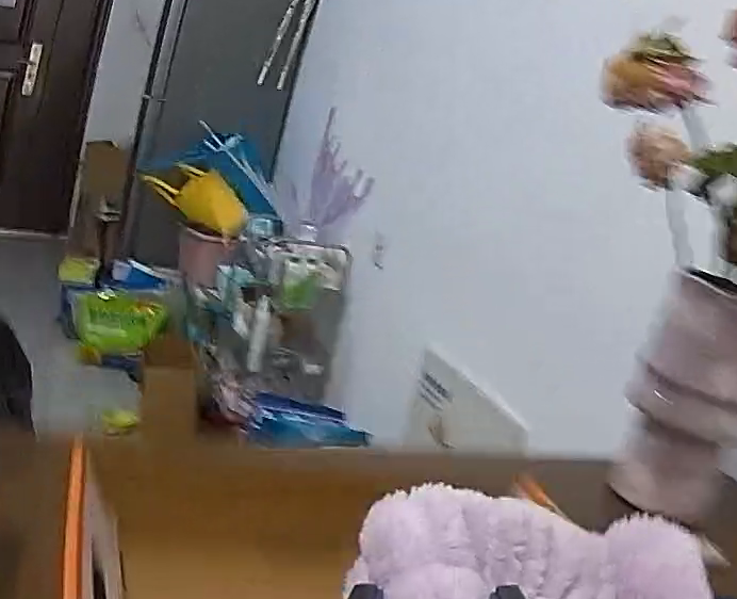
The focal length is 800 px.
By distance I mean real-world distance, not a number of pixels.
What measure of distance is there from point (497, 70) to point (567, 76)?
0.263 meters

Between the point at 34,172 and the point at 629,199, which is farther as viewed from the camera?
the point at 34,172

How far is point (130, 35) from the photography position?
4298 mm

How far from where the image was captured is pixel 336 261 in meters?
2.225

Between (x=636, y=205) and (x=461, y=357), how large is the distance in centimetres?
55.5

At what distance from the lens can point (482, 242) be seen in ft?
5.242

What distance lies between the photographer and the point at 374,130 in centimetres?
222.6

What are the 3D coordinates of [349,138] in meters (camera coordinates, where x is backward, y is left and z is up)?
(-2.382, 0.061, 0.490)

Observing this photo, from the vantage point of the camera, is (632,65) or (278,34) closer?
(632,65)

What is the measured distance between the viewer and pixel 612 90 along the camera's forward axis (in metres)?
0.510

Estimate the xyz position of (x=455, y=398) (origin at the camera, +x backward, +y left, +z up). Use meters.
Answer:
(-1.584, -0.174, -0.197)

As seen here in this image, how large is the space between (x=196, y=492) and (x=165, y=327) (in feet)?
7.543

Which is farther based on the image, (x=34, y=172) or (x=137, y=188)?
(x=34, y=172)

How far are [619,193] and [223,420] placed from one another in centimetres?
142.1

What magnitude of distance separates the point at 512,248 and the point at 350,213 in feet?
2.894

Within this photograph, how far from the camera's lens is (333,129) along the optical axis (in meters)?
2.523

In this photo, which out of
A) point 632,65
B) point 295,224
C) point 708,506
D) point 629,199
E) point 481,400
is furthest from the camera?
point 295,224

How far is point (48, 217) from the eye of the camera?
14.560ft

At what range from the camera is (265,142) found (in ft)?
10.096

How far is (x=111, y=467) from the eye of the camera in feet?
1.586

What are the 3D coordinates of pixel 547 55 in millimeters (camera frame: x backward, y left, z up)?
(-1454, -333, 474)

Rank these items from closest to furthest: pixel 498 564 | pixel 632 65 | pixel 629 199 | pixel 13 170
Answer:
pixel 498 564
pixel 632 65
pixel 629 199
pixel 13 170

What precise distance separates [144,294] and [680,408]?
2366 mm
